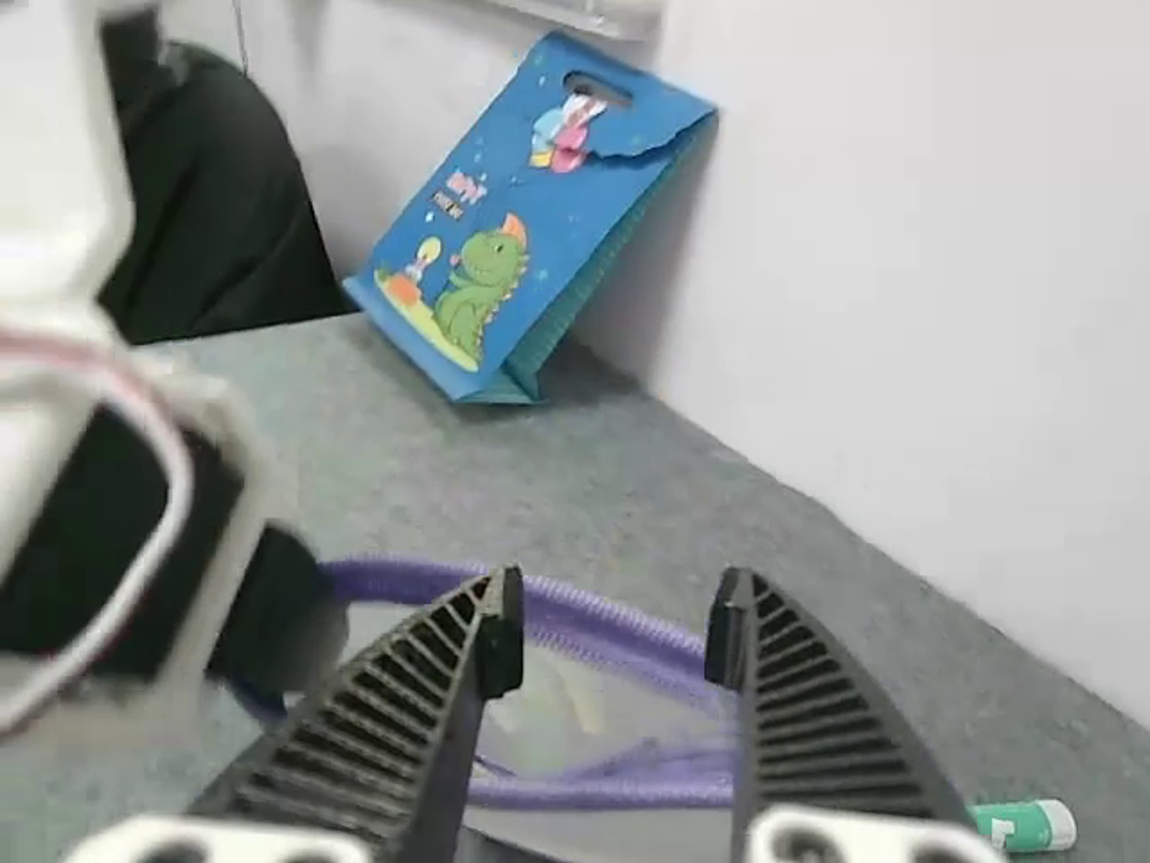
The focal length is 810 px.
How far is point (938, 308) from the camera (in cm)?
47.8
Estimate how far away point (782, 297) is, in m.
0.554
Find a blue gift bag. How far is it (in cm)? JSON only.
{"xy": [530, 216], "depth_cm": 58.5}
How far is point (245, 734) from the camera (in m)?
0.331
